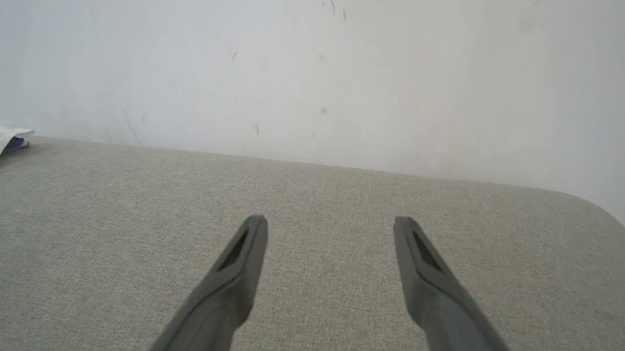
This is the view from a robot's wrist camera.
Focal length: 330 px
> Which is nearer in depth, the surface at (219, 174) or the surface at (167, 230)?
The surface at (167, 230)
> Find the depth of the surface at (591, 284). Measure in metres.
0.282 m
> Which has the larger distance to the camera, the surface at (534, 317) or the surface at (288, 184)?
The surface at (288, 184)
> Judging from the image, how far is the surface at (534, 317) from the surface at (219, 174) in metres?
0.386 m
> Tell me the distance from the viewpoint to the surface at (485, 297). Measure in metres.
0.267 m
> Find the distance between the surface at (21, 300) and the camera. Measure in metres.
0.262 m
